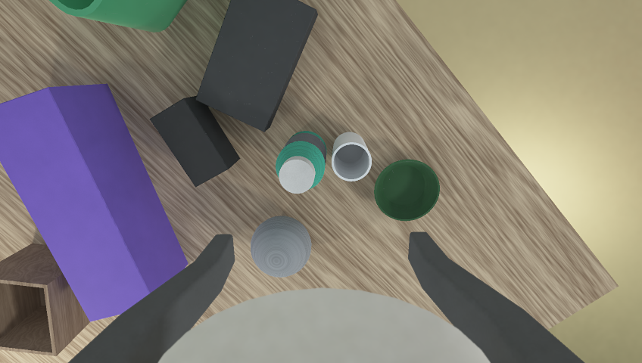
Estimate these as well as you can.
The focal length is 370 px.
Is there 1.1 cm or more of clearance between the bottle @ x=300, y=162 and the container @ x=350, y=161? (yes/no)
No
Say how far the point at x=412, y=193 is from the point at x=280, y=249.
16.0 cm
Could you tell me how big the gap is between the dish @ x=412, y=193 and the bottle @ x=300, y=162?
5.7 cm
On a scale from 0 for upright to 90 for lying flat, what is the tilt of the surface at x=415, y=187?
90 deg
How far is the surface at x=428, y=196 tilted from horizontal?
61 deg
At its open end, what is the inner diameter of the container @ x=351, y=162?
3.3 cm
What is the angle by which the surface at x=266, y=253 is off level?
23 deg
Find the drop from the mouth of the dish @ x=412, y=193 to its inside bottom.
1.9 cm
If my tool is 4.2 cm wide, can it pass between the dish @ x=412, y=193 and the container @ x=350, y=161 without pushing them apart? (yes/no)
No
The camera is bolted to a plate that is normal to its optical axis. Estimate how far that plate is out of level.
17 deg
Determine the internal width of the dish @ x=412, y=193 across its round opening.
6.6 cm
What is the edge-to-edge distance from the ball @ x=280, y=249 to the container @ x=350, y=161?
7.6 cm
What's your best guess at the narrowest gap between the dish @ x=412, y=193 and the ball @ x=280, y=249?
8.1 cm
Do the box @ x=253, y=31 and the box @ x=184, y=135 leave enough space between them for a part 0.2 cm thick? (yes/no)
Yes
